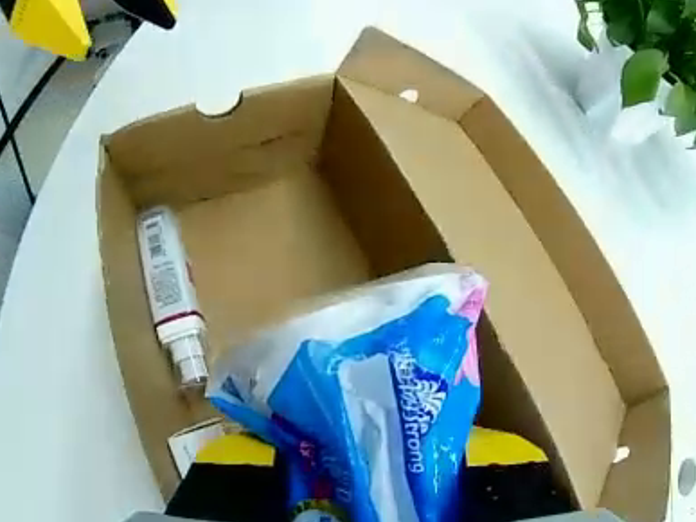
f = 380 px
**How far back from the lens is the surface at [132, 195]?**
That's 21.9 cm.

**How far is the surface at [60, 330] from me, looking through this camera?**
21.0 cm or so.

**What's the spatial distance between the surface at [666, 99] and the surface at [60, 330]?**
They're about 57.4 cm apart.

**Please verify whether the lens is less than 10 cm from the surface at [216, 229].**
nope

